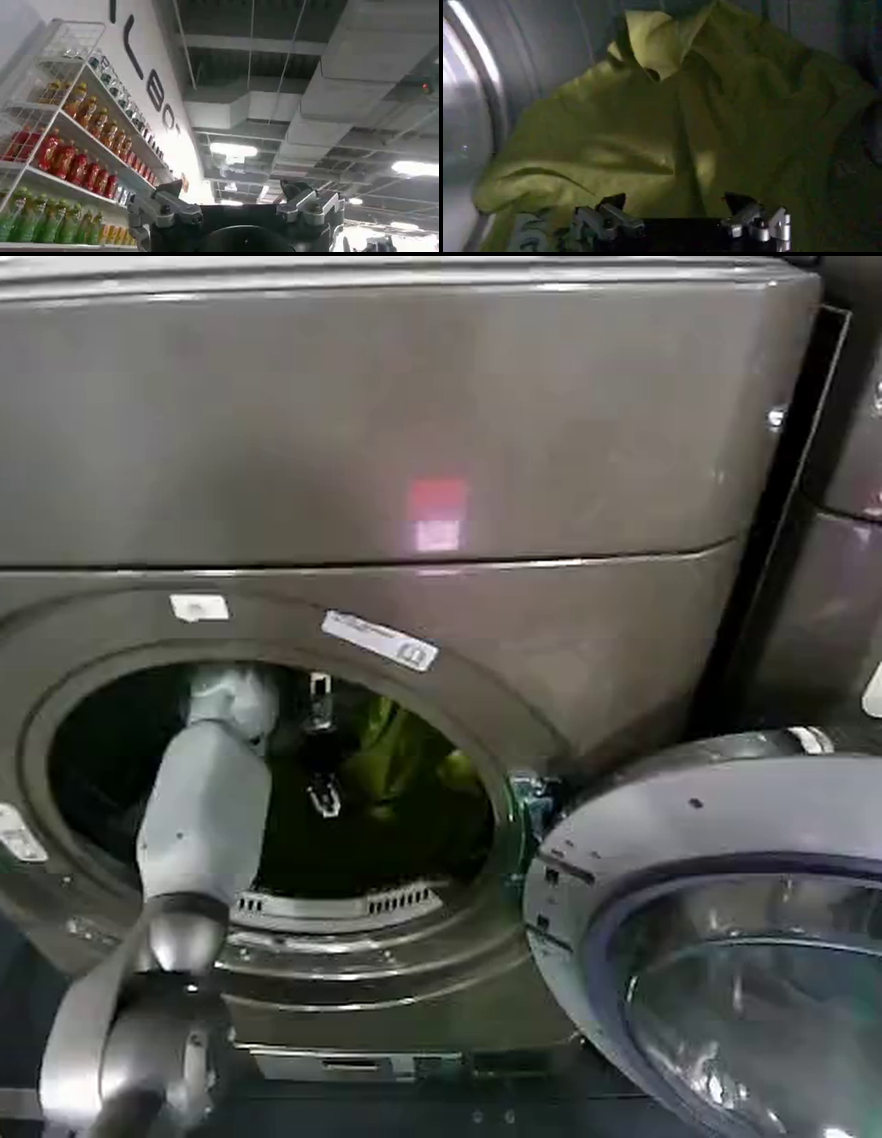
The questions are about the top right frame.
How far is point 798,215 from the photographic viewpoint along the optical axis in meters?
0.241

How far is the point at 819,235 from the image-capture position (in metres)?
0.237
